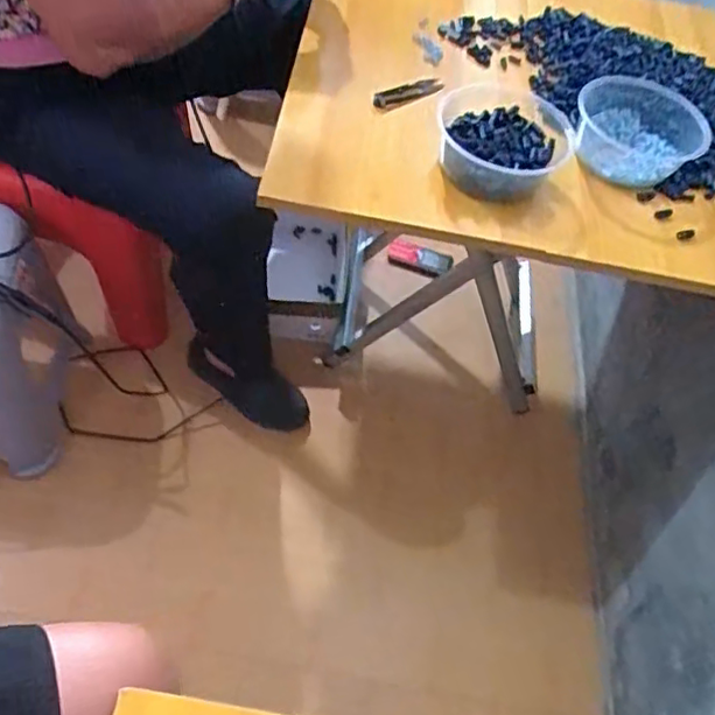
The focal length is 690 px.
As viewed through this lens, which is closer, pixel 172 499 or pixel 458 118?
pixel 458 118

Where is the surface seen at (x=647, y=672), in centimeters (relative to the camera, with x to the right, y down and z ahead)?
(37.5, 41.0, 89.7)

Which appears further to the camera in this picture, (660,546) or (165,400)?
(165,400)

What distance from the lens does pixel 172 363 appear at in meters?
1.14

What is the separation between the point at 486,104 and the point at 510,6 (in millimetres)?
327

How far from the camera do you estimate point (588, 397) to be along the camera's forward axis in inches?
50.02

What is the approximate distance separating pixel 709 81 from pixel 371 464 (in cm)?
72.4

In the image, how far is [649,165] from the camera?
0.80 meters

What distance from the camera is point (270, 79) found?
112.7 cm

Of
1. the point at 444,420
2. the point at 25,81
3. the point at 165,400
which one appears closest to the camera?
the point at 25,81

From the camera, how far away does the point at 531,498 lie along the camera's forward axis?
3.855 feet

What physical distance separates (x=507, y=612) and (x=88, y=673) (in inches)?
29.27

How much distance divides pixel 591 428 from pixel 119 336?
83.8 cm

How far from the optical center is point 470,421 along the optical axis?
122.6 centimetres

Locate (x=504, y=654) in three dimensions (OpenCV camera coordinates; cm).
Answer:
(21.1, 42.9, 98.0)

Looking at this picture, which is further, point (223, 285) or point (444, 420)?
point (444, 420)

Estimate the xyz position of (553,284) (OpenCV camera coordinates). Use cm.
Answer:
(41.9, -15.5, 153.1)

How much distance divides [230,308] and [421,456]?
412 millimetres

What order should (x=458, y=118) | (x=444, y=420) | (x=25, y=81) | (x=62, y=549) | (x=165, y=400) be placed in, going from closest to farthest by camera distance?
(x=458, y=118) → (x=25, y=81) → (x=62, y=549) → (x=165, y=400) → (x=444, y=420)

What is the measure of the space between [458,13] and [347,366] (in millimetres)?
572

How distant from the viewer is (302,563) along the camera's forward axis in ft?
3.36

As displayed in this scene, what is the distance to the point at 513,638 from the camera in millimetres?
999

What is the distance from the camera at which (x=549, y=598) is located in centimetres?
106.0
